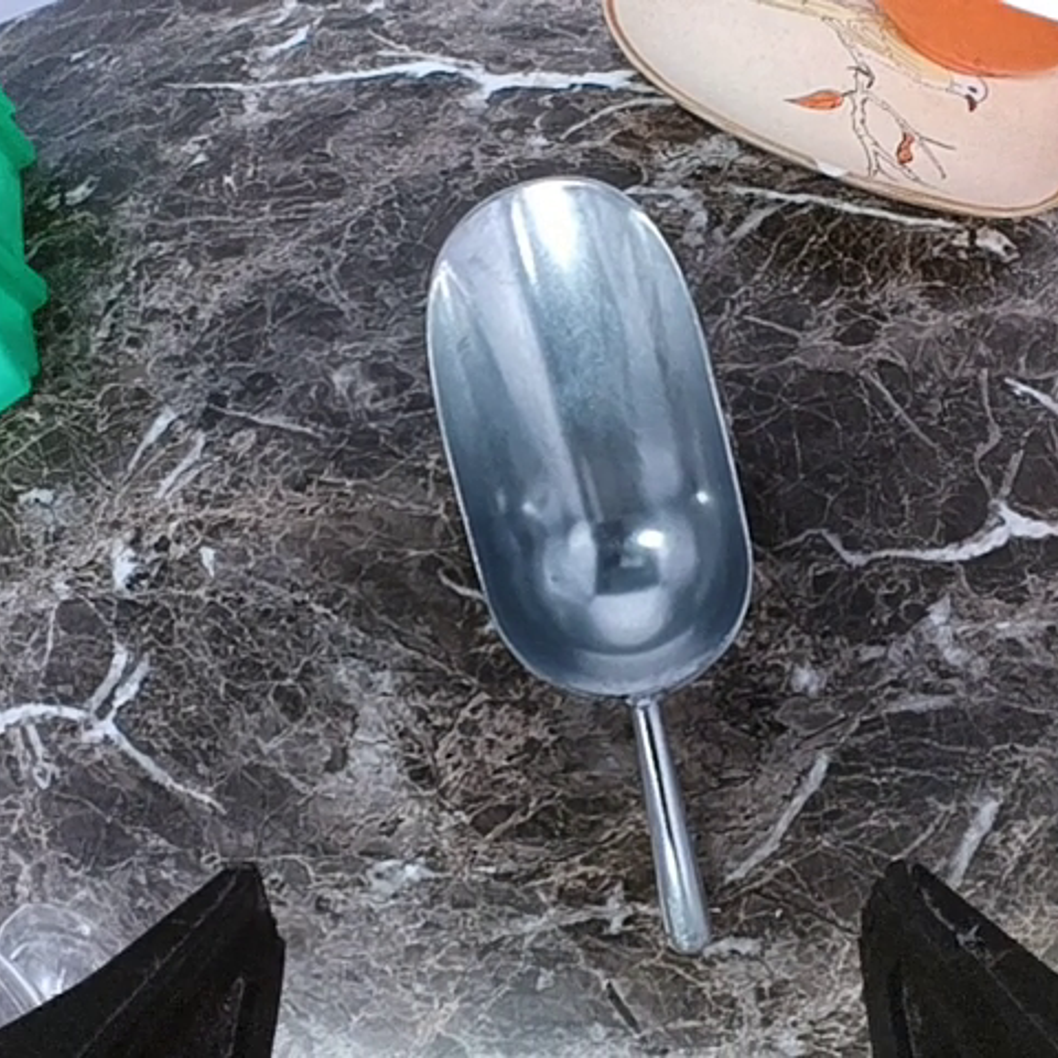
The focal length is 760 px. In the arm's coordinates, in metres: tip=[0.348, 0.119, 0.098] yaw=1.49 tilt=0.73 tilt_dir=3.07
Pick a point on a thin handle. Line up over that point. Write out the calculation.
Thin handle: at (679, 880)
Where the gripper would land: (574, 836)
Gap right in the picture: about 0.026 m
Gap up in the picture: about -0.012 m
Picture right, in the arm's axes = (cos(yaw), sin(yaw)) = (cos(1.49), sin(1.49)) = (0.081, 0.997)
Picture up, in the arm's axes = (-sin(yaw), cos(yaw)) = (-0.997, 0.081)
Move = gap right * picture right + gap up * picture up = 0.026 * (0.081, 0.997) + (-0.012) * (-0.997, 0.081) = (0.014, 0.025) m
New position = tip + move = (0.348, 0.119) + (0.014, 0.025) = (0.362, 0.144) m
Distance to move = sqrt(0.014^2 + 0.025^2) = 0.029 m
Already lined up (within 0.02 m)? 0.029 >= 0.02, so no
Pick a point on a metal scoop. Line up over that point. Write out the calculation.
Metal scoop: at (585, 439)
Where the gripper would land: (574, 836)
Gap right in the picture: about 0.004 m
Gap up in the picture: about 0.088 m
Picture right, in the arm's axes = (cos(yaw), sin(yaw)) = (cos(1.49), sin(1.49)) = (0.081, 0.997)
Picture up, in the arm's axes = (-sin(yaw), cos(yaw)) = (-0.997, 0.081)
Move = gap right * picture right + gap up * picture up = 0.004 * (0.081, 0.997) + 0.088 * (-0.997, 0.081) = (-0.087, 0.011) m
New position = tip + move = (0.348, 0.119) + (-0.087, 0.011) = (0.261, 0.130) m
Distance to move = sqrt((-0.087)^2 + 0.011^2) = 0.088 m
Already lined up (within 0.02 m)? 0.088 >= 0.02, so no
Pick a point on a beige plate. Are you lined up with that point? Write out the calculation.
Beige plate: at (805, 78)
Where the gripper would land: (574, 836)
Gap right in the picture: about 0.086 m
Gap up in the picture: about 0.243 m
Picture right, in the arm's axes = (cos(yaw), sin(yaw)) = (cos(1.49), sin(1.49)) = (0.081, 0.997)
Picture up, in the arm's axes = (-sin(yaw), cos(yaw)) = (-0.997, 0.081)
Move = gap right * picture right + gap up * picture up = 0.086 * (0.081, 0.997) + 0.243 * (-0.997, 0.081) = (-0.235, 0.105) m
New position = tip + move = (0.348, 0.119) + (-0.235, 0.105) = (0.113, 0.224) m
Distance to move = sqrt((-0.235)^2 + 0.105^2) = 0.257 m
Lined up (within 0.02 m)? 0.257 >= 0.02, so no
